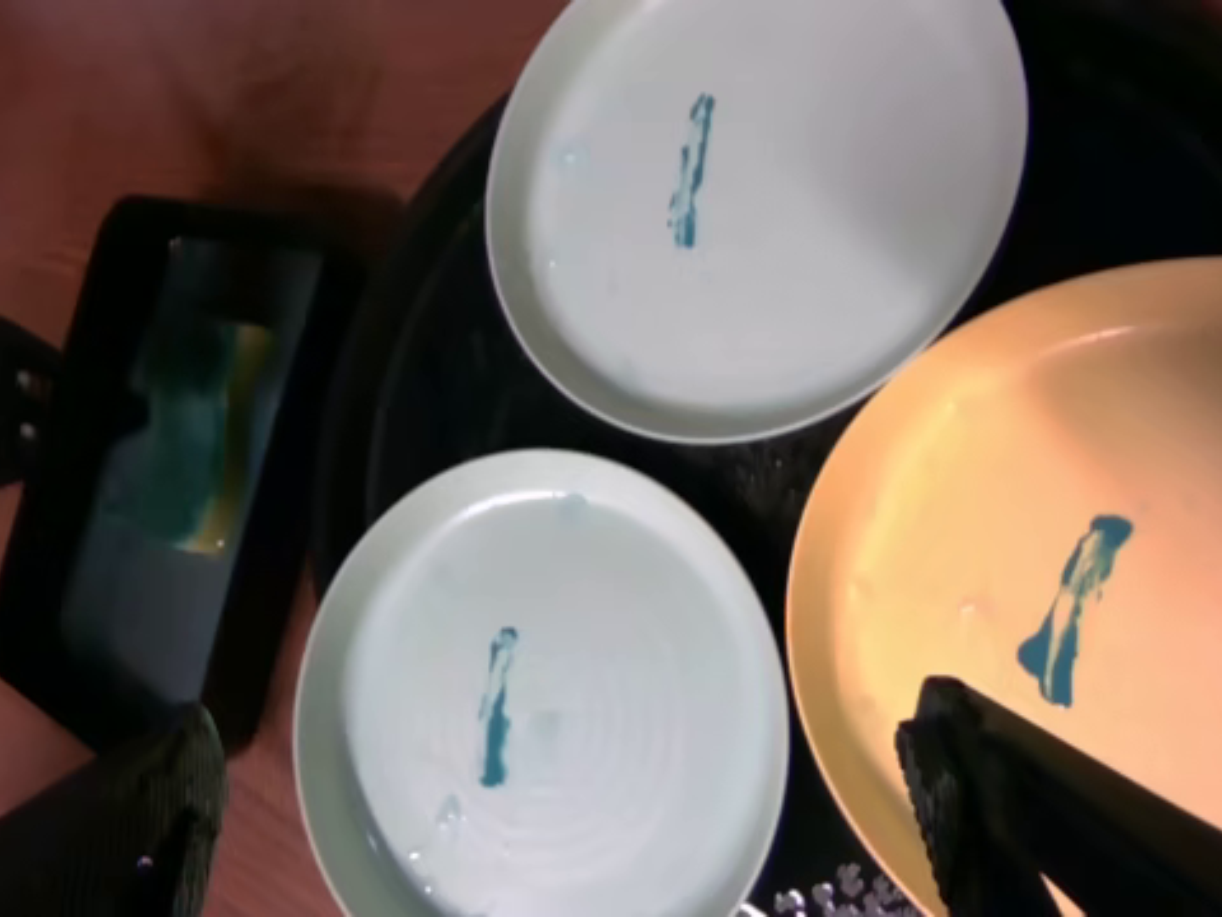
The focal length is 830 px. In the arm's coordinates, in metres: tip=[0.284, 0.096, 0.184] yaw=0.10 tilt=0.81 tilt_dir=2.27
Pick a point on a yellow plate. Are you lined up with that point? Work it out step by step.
Yellow plate: at (1078, 546)
Where the gripper would land if it went straight down: (846, 684)
Error right in the picture ≈ 0.063 m
Error up in the picture ≈ 0.038 m
Picture right, in the arm's axes = (cos(yaw), sin(yaw)) = (cos(0.10), sin(0.10)) = (0.995, 0.100)
Picture up, in the arm's axes = (-sin(yaw), cos(yaw)) = (-0.100, 0.995)
Move = error right × picture right + error up × picture up = 0.063 × (0.995, 0.100) + 0.038 × (-0.100, 0.995) = (0.059, 0.044) m
Goal = tip + move = (0.284, 0.096) + (0.059, 0.044) = (0.343, 0.140) m
Length of the move = √(0.059² + 0.044²) = 0.074 m
Lined up (within 0.02 m)? 0.074 ≥ 0.02, so no
